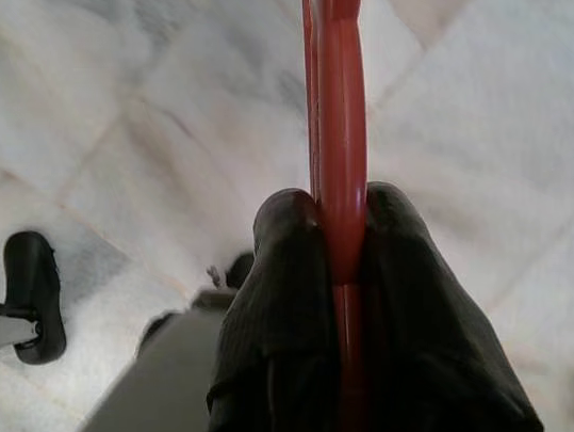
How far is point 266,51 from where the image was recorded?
1.991 ft

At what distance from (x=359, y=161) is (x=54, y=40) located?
2.186 feet

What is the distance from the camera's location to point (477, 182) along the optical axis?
0.635 meters

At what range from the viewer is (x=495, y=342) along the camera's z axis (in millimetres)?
66

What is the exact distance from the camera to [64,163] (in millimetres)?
609

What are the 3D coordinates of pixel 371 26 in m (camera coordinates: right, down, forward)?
(0.119, -0.269, 0.612)

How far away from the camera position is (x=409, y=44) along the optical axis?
617mm

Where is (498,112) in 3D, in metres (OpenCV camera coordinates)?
(0.307, -0.150, 0.630)

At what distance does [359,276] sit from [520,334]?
693 millimetres

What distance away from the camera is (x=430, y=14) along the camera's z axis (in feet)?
2.022

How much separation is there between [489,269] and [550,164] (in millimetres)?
176

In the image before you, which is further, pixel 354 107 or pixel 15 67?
pixel 15 67

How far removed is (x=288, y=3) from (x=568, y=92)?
0.425 metres

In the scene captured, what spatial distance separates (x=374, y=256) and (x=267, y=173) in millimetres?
552

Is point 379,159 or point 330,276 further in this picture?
point 379,159

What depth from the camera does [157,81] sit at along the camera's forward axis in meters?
0.605

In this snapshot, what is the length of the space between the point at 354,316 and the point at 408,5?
25.48 inches

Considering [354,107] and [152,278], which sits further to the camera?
[152,278]

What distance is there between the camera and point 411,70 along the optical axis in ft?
2.032

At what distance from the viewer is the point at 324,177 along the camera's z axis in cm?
7.5

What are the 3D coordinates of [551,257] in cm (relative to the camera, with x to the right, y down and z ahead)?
(39.4, 6.2, 64.8)
